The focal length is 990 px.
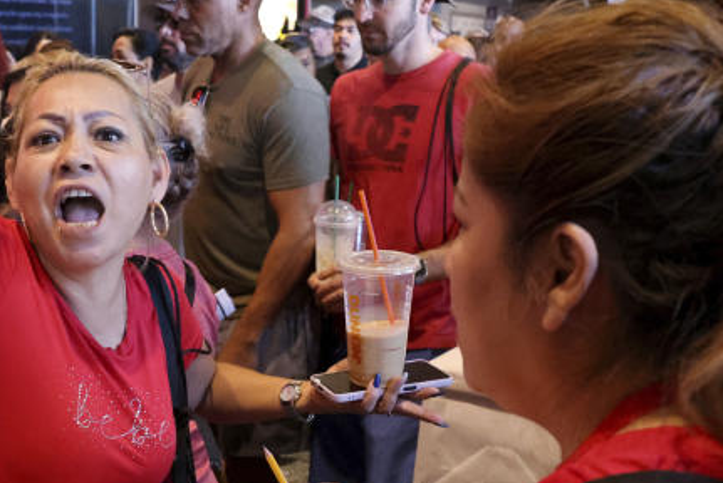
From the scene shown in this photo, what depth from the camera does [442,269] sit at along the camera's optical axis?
282 cm

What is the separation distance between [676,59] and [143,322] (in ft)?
3.47

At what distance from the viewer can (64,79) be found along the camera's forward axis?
166 cm

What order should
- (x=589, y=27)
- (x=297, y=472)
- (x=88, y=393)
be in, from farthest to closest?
1. (x=297, y=472)
2. (x=88, y=393)
3. (x=589, y=27)

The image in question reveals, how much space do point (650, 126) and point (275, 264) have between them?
7.25 ft

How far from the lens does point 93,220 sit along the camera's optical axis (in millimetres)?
1524

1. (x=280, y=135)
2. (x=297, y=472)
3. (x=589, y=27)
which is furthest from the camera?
(x=297, y=472)

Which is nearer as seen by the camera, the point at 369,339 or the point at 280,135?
the point at 369,339

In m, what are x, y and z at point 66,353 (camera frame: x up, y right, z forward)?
(-0.17, -0.45, 1.44)

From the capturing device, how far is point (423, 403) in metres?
1.74

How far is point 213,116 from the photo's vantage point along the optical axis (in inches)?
120

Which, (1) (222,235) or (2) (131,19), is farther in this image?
(2) (131,19)

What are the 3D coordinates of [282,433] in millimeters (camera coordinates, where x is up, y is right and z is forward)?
(-673, -277, 3427)

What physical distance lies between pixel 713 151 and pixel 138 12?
7744 mm

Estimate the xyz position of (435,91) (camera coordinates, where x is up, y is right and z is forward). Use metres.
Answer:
(0.44, 0.21, 3.06)

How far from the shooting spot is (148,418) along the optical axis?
5.03 ft

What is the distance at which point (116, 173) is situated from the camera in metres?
1.60

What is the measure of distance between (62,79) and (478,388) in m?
0.99

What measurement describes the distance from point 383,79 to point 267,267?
71 cm

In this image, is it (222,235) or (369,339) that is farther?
(222,235)

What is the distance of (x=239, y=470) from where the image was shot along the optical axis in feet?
9.78

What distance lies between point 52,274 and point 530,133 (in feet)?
3.05

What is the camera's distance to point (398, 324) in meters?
1.77
